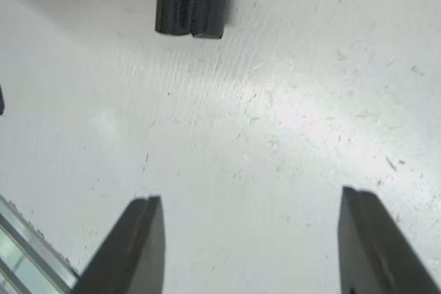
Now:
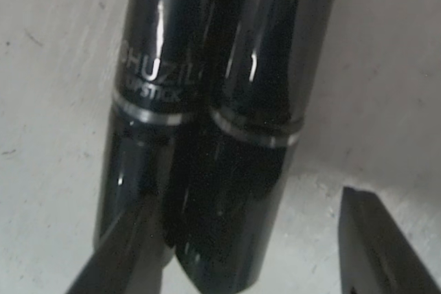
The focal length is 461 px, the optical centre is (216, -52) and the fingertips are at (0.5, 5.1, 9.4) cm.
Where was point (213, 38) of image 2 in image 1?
out of view
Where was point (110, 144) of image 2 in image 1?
out of view
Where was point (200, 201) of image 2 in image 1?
out of view
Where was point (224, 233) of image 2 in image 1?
[206, 4]
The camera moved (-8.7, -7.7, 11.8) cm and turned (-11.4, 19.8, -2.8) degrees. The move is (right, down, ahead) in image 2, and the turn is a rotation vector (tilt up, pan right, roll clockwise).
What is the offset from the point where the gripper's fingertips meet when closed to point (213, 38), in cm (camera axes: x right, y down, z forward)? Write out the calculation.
Same point in image 1: out of view, so can't triangulate
Estimated depth ≈ 9.5 cm
Right of the camera ≈ -0.1 cm
Down from the camera ≈ 1.7 cm
Offset = (right, down, depth) - fingertips = (-0.1, 1.7, 9.5) - (0.5, 5.1, 9.4) = (-0.6, -3.4, 0.1) cm
Between the fingers? no
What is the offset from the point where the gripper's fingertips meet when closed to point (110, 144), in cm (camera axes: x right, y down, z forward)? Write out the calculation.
Same point in image 1: out of view, so can't triangulate
Estimated depth ≈ 10.1 cm
Right of the camera ≈ -2.3 cm
Down from the camera ≈ 4.0 cm
Offset = (right, down, depth) - fingertips = (-2.3, 4.0, 10.1) - (0.5, 5.1, 9.4) = (-2.8, -1.1, 0.7) cm
Between the fingers? maybe
